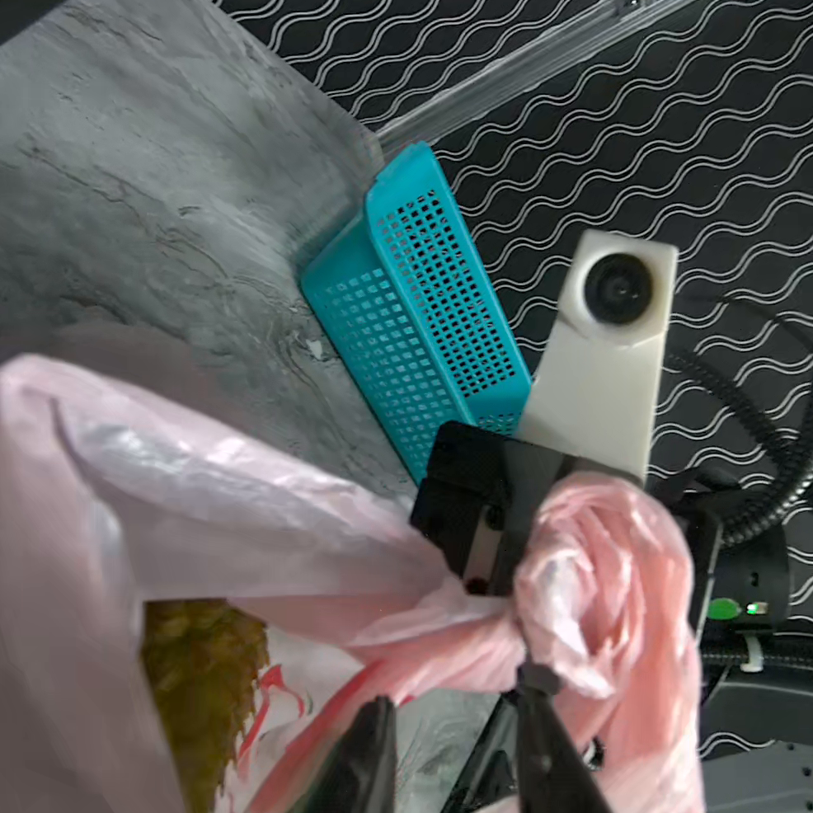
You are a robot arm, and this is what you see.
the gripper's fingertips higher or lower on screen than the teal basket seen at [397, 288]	lower
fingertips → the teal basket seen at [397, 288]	38 centimeters
